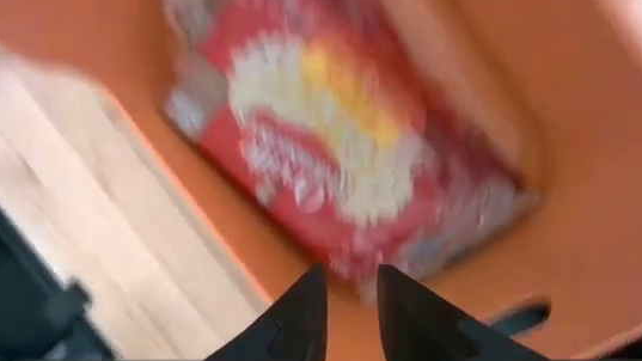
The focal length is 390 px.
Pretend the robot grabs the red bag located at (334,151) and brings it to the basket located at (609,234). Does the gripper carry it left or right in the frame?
right
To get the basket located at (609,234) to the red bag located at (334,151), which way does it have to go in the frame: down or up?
up
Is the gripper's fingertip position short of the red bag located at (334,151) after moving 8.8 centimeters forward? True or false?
True.
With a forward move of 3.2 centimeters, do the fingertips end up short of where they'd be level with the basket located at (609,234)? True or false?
True.
